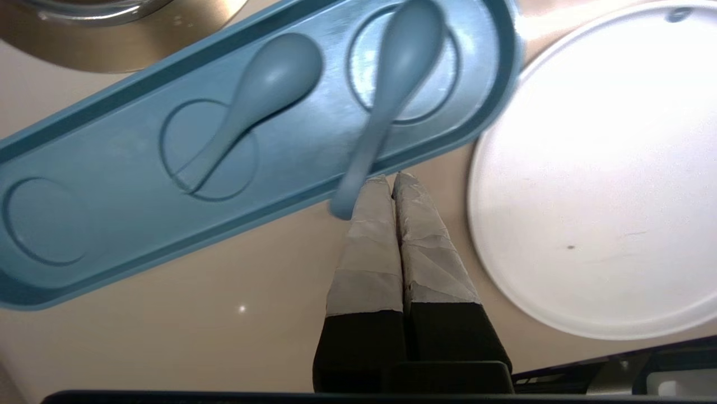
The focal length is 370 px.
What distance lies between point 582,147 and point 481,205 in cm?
8.3

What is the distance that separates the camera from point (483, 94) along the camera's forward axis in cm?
23.1

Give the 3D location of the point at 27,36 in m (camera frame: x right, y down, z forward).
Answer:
(-0.228, -0.120, 0.253)

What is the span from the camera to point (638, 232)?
0.909 feet

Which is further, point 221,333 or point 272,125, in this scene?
point 221,333

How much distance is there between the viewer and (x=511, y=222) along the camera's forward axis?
284 millimetres

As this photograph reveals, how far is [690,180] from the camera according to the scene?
264 mm

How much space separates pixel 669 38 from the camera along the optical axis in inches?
9.55

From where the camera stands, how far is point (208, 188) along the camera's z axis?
26.2 centimetres

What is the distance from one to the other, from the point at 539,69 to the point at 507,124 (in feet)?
0.14

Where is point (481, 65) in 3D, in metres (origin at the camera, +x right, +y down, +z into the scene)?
(0.078, -0.089, 0.226)

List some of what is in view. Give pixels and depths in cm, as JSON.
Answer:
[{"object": "long blue tray", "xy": [112, 224], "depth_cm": 27.7}]

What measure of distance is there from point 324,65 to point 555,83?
163 millimetres

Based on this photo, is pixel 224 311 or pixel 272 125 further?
pixel 224 311

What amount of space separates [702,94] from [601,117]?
0.07 metres

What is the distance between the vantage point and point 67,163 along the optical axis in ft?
0.88

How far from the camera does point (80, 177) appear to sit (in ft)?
0.88
